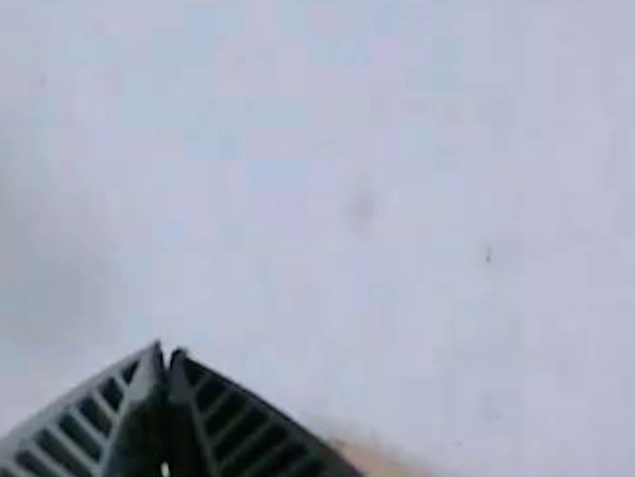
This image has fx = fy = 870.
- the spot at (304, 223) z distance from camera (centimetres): 18.0
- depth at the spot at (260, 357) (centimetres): 17.3
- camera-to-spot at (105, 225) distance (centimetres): 17.0
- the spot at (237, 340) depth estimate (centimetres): 17.2
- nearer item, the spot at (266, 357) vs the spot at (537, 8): spot at (266, 357)
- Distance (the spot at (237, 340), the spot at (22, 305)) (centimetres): 4.2
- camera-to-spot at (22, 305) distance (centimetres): 16.4
